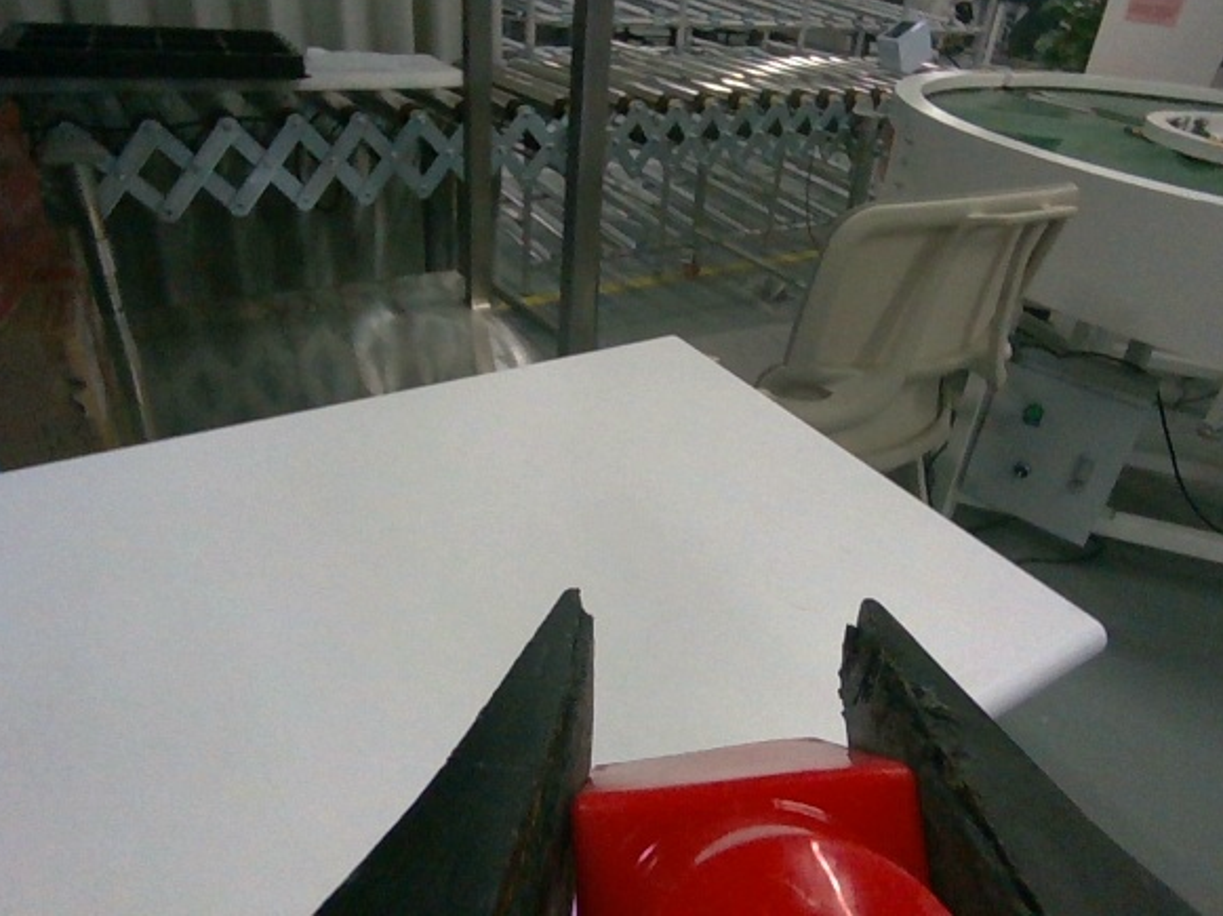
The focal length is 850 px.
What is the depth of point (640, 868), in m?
0.07
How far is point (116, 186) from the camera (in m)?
1.38
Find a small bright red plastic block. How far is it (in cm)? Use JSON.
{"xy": [779, 826], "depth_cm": 7.0}
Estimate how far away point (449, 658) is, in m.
0.48
